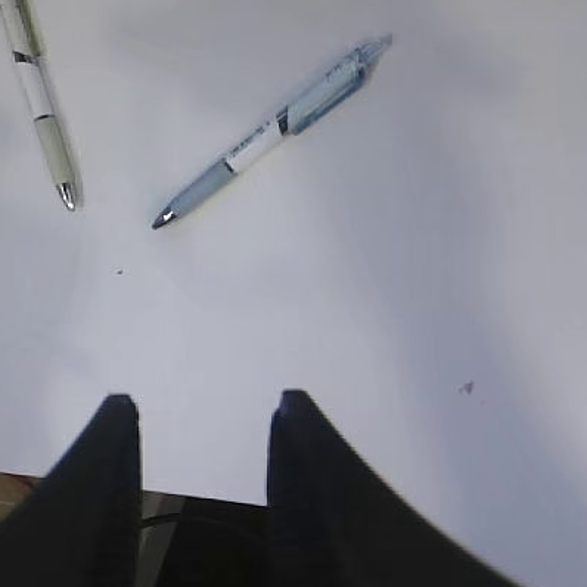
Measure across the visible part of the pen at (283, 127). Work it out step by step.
Physical size ≈ 14.5 cm
Edge pixels: (165, 224), (391, 40)
Size in pixels = sqrt((391 - 165)^2 + (224 - 40)^2) = 291 px
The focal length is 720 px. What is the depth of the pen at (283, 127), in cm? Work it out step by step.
Depth = focal length * physical size / size in pixels = 720 * 14.5 / 291 = 35.9 cm
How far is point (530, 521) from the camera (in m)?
0.343
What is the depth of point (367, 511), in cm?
8.1
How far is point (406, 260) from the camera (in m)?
0.351
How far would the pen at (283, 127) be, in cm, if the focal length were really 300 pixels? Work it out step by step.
Depth = focal length * physical size / size in pixels = 300 * 14.5 / 291 = 14.9 cm
